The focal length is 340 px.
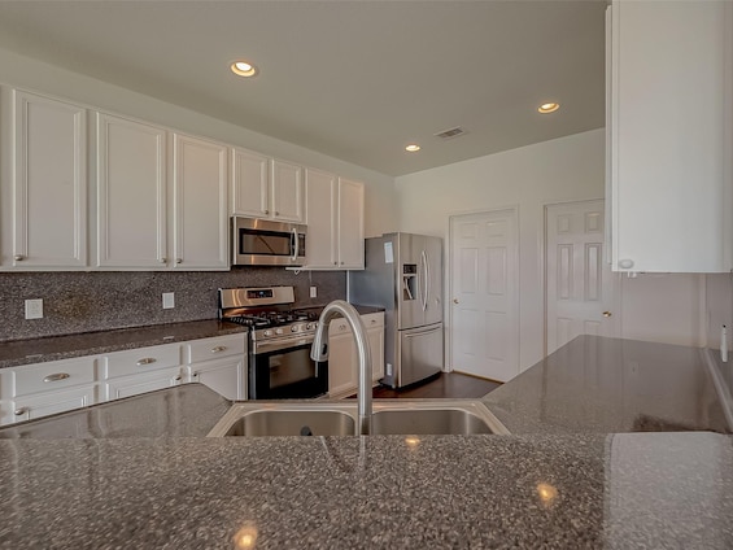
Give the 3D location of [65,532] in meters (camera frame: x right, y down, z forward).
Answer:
(-0.34, 0.29, 0.38)

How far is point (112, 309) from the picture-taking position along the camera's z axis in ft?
7.73

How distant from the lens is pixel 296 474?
0.50 m

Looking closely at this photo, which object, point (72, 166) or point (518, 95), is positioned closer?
point (72, 166)

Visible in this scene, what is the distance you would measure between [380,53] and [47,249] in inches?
88.4

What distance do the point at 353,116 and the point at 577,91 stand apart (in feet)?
5.49

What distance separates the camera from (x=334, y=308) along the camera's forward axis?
928 millimetres

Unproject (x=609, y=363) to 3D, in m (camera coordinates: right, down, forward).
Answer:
(1.12, 0.41, 1.60)

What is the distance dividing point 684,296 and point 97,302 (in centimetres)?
439

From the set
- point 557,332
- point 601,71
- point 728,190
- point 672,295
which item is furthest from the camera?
point 557,332

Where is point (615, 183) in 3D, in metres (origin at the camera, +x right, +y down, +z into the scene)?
(0.97, -0.36, 1.36)

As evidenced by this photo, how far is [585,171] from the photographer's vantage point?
10.6 feet

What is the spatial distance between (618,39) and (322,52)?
148 cm

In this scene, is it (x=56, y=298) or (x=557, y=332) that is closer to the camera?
(x=56, y=298)

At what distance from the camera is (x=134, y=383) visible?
196 centimetres

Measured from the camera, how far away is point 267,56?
81.3 inches

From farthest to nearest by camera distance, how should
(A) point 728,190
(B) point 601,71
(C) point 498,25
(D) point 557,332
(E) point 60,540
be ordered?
(D) point 557,332
(B) point 601,71
(C) point 498,25
(A) point 728,190
(E) point 60,540

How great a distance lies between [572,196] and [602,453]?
3.34 m

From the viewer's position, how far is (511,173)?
12.2 feet

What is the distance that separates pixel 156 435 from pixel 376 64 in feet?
7.35

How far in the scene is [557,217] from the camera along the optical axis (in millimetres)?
3461

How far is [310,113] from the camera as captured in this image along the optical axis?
2820 mm

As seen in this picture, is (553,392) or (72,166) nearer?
(553,392)
